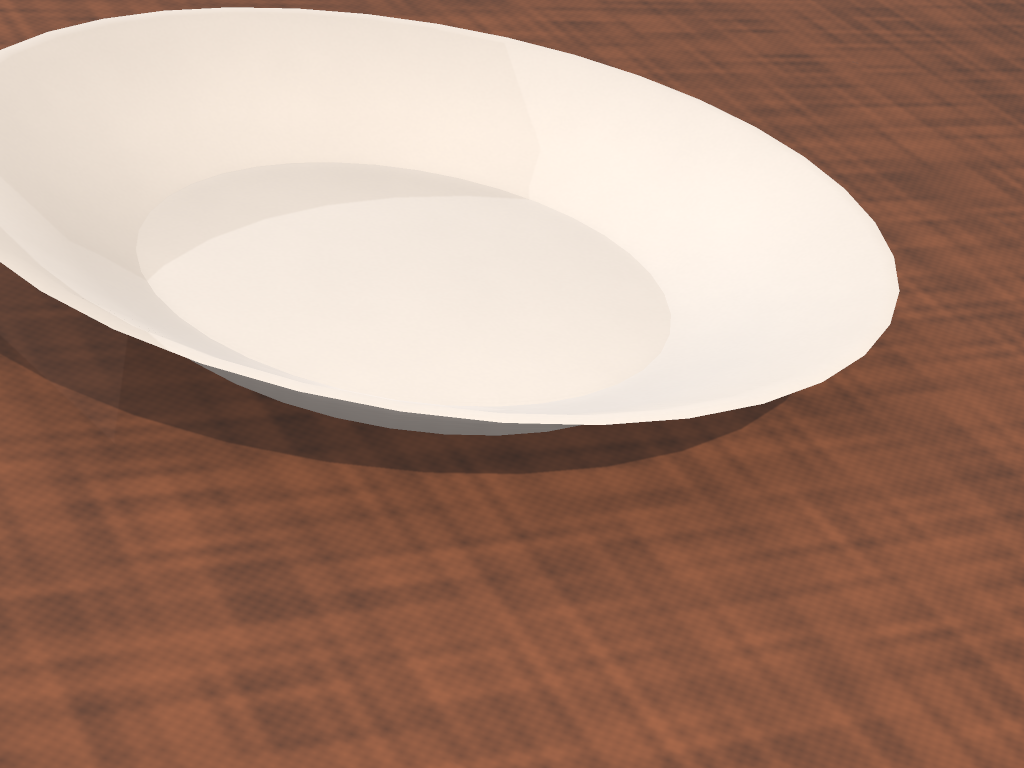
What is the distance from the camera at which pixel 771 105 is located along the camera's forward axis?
1.836ft

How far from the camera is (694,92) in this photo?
1.831ft

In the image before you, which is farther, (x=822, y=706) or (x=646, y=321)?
(x=646, y=321)

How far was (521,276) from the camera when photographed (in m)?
0.434

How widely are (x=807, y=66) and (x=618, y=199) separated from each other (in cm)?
14.4

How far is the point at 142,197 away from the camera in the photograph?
0.433m

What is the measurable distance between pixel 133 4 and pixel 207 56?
8.1cm

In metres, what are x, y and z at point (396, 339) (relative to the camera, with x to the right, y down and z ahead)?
(-0.021, -0.008, 0.401)

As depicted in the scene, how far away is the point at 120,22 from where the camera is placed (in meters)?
0.464

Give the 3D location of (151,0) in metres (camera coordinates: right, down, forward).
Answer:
(-0.088, -0.094, 0.549)

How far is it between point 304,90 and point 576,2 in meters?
0.148

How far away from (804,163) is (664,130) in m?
0.034

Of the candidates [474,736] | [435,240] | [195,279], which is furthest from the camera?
[435,240]

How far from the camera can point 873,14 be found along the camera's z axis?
64.4 cm

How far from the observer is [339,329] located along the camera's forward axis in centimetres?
40.1

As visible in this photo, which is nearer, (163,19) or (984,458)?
(984,458)

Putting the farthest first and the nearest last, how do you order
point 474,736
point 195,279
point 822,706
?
point 195,279
point 822,706
point 474,736

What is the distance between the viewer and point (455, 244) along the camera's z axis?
0.442 m

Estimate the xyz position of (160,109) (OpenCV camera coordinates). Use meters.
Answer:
(-0.072, -0.056, 0.456)

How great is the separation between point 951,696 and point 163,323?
0.146 metres

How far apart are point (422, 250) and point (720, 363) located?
2.71 inches

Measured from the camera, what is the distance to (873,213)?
1.664 ft
